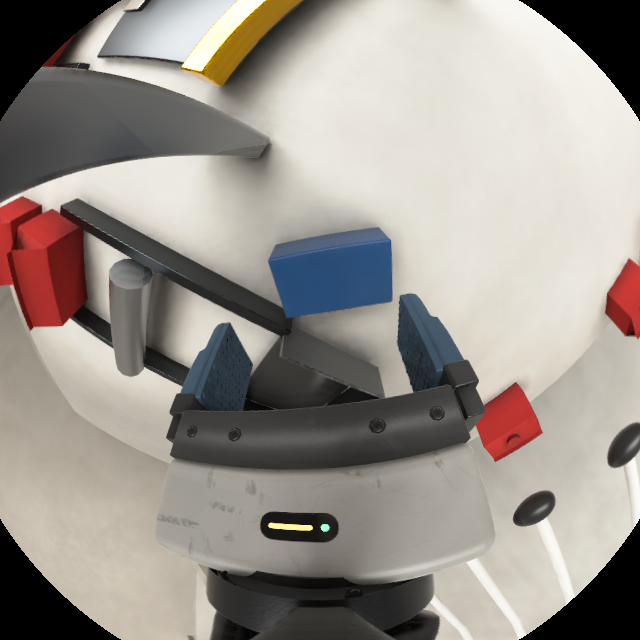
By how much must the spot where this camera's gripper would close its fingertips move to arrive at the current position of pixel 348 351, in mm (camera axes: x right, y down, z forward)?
(35, 29, 134)

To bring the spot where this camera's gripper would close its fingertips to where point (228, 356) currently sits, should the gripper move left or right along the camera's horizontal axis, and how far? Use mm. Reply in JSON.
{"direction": "left", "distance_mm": 48}

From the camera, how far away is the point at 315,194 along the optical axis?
15.8 cm

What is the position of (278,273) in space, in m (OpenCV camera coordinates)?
(-0.031, -0.034, 0.163)

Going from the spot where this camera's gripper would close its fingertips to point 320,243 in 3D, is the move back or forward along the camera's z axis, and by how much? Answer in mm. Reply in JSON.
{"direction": "forward", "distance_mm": 31}

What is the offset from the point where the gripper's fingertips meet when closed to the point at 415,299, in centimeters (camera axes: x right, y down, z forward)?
(5.0, -1.8, -2.4)

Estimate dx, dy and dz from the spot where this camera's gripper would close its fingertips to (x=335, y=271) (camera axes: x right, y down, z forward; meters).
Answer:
(0.013, -0.043, 0.032)

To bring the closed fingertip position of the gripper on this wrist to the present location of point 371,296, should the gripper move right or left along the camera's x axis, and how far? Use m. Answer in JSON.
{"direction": "right", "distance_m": 0.042}

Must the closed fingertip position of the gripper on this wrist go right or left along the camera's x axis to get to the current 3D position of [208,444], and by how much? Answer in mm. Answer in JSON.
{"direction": "left", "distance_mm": 34}

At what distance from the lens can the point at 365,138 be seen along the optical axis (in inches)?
5.07

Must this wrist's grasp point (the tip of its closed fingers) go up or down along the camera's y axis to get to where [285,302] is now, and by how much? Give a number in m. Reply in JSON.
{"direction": "up", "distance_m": 0.022}

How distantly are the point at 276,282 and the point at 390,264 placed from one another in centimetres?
8.6

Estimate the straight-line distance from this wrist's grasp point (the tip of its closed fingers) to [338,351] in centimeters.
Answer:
11.6

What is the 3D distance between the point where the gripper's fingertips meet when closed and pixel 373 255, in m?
0.071

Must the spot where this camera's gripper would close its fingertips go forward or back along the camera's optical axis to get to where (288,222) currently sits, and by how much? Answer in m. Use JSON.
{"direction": "forward", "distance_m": 0.041}

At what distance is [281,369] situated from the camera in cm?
26.9

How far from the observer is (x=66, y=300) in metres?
0.154

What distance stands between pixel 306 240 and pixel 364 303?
69mm

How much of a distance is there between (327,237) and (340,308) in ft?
0.190

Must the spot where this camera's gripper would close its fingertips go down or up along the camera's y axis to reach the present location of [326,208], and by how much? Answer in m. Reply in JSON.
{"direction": "up", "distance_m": 0.097}
